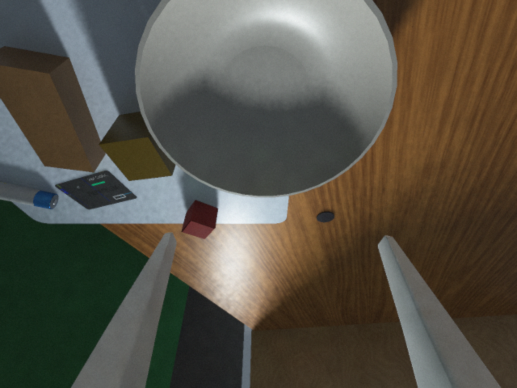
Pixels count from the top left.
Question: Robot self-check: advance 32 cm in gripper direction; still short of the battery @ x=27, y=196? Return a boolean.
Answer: false

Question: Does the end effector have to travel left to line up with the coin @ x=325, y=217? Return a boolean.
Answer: false

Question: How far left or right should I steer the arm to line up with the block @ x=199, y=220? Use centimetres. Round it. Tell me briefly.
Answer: Close to 9 cm left.

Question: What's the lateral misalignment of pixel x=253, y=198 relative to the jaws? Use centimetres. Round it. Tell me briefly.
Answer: It comes to 2 cm left.

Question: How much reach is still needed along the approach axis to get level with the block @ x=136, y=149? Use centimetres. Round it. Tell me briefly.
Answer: Roughly 10 cm ahead of the tips.

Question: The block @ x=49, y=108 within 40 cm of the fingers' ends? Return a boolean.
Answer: true

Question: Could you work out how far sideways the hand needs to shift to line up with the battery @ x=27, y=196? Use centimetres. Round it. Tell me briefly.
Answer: Roughly 30 cm left.

